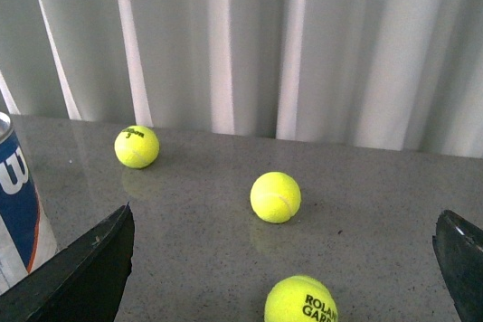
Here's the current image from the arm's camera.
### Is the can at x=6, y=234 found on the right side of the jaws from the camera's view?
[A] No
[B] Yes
A

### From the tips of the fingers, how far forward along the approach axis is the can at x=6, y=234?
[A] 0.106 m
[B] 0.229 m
A

